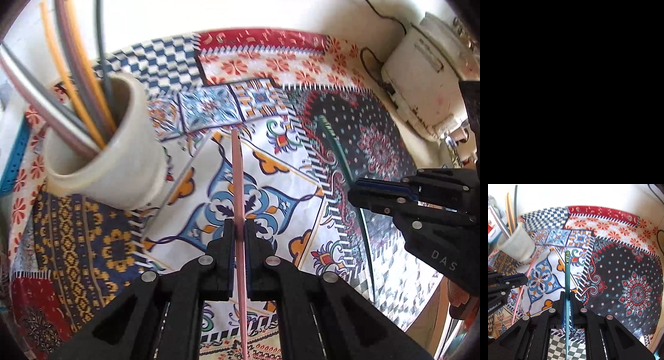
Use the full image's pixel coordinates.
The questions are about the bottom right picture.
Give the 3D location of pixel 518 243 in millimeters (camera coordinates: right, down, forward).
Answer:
(-137, -71, 158)

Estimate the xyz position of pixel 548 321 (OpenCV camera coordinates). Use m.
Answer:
(-0.023, 0.044, 0.062)

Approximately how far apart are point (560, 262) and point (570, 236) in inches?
3.46

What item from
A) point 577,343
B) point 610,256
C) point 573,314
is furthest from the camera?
point 610,256

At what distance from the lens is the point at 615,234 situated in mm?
212

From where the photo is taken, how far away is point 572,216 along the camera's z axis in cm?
25.9

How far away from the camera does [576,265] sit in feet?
0.628

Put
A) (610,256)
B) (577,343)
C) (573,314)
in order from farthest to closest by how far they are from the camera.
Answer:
(610,256), (577,343), (573,314)

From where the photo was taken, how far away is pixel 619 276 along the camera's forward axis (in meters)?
0.171

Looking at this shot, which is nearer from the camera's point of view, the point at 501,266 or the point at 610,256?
the point at 610,256

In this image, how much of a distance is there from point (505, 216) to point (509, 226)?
20.3 centimetres

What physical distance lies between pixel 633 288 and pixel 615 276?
0.056 m

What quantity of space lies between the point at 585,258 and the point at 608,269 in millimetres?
60

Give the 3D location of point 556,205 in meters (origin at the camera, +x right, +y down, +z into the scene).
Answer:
(-0.063, -0.253, 0.237)

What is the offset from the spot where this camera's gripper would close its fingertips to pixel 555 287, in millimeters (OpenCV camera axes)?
(-29, -4, 50)

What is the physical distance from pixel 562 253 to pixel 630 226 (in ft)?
0.852

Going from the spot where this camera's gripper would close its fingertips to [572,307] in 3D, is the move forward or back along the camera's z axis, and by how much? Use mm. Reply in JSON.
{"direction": "back", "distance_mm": 44}

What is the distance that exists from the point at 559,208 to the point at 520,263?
233mm

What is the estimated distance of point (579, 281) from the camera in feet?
0.583

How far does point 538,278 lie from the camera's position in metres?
0.190

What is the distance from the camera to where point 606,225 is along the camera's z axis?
0.745ft

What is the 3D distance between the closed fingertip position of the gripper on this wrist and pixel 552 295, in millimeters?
59

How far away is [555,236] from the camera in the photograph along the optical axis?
23.2cm

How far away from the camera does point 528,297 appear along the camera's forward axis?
0.577 feet

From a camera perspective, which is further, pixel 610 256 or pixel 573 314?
pixel 610 256

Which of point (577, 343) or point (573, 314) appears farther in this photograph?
point (577, 343)

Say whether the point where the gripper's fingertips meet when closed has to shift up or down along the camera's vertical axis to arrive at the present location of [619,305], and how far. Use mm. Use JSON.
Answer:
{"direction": "down", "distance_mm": 30}
